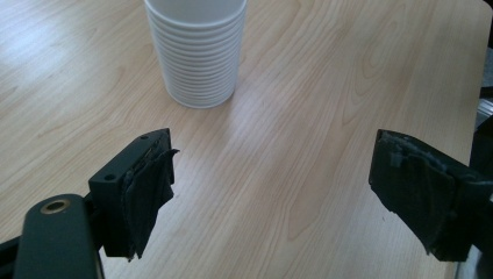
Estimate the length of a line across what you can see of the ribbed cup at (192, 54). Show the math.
Actual size ≈ 6.5 cm
Opposite edges: (157, 54), (238, 54)
Size in pixels = 238 − 157 = 81 px
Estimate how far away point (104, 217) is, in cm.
6.7
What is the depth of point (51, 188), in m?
0.194
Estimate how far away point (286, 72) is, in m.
0.277
